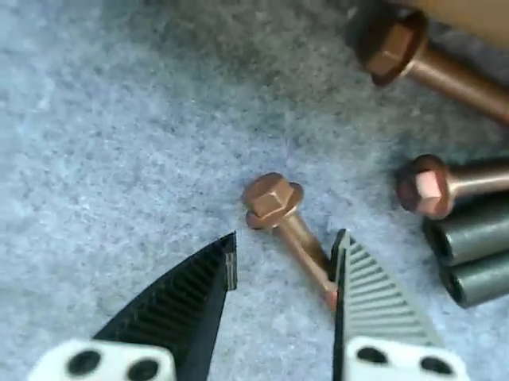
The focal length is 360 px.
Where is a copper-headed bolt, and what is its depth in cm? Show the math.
Pixel: (428, 186)
Edges: (397, 184), (496, 191)
Apparent span = √((496 - 397)² + (191 - 184)²) = 99 px
Physical span ≈ 3.0 cm
Depth = focal length · physical span / apparent span = 360 · 3.0 / 99 = 10.9 cm
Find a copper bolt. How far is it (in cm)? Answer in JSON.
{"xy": [271, 198], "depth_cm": 10.4}
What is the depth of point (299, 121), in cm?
11.0
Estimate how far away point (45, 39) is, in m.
0.10
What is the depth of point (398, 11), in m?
0.09
